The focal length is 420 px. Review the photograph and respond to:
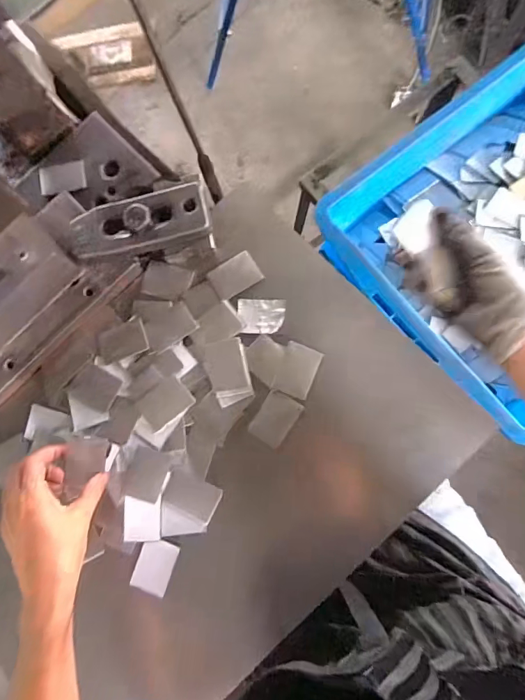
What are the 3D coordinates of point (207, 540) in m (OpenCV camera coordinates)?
(-0.075, 0.257, 0.571)

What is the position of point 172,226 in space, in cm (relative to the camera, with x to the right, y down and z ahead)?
(-8.7, -11.9, 40.7)

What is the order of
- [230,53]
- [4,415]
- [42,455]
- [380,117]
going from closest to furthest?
[42,455] → [4,415] → [380,117] → [230,53]

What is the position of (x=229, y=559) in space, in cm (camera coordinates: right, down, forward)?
(-4.6, 28.9, 58.3)

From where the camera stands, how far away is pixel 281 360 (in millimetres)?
411

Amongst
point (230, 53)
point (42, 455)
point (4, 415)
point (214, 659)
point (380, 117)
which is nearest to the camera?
point (42, 455)

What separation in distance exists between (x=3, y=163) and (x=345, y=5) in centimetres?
135.8

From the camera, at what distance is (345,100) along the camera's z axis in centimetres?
130.2

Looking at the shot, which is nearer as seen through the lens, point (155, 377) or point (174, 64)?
point (155, 377)

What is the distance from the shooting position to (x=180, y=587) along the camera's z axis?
535 mm

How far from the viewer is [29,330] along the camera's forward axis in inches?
16.39

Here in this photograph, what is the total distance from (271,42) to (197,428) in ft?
4.86

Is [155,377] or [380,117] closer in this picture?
[155,377]

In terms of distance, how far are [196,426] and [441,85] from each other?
2.179 ft

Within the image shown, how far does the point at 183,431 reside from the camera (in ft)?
1.33

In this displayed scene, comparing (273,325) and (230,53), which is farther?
(230,53)

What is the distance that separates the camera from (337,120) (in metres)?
1.28

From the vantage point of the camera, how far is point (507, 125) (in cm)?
58.4

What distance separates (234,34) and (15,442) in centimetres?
152.1

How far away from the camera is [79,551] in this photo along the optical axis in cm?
33.8

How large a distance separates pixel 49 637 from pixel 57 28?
2.04 m

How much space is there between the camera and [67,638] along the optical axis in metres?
0.32

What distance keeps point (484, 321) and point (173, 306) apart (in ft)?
0.92
